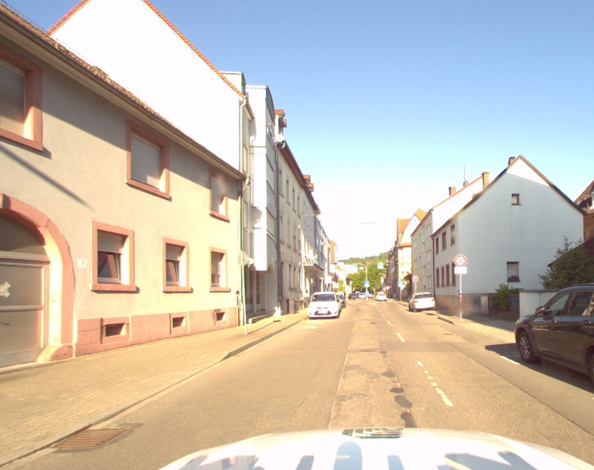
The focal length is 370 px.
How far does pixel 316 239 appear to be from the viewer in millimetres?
47837

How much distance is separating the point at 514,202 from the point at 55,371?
2809cm

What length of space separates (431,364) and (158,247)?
370 inches

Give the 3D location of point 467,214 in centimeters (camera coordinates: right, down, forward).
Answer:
(1260, -153, 2599)

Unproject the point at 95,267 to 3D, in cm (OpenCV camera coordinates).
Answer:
(-497, 91, 1069)

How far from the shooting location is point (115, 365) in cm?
820

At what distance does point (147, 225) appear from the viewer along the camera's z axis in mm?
12530

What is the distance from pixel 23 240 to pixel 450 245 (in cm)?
2597

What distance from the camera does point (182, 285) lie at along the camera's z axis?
13782mm

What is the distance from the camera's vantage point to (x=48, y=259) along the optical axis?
9806 millimetres

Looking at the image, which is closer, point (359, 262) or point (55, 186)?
point (55, 186)

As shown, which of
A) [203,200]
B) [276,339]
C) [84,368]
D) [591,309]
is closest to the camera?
[591,309]

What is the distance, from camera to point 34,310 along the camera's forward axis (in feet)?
31.1

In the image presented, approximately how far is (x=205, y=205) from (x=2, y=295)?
747 cm

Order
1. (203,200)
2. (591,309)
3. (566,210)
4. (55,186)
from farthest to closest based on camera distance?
1. (566,210)
2. (203,200)
3. (55,186)
4. (591,309)

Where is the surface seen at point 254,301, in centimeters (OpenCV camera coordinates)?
(-213, 365, 2097)

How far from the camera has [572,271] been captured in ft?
49.9

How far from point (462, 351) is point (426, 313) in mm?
17587

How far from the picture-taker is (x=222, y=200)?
17019 mm

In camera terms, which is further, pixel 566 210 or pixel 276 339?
pixel 566 210

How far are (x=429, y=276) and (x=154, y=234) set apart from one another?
32.1m

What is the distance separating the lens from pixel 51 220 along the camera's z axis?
31.8 feet

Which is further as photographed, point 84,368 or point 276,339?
point 276,339
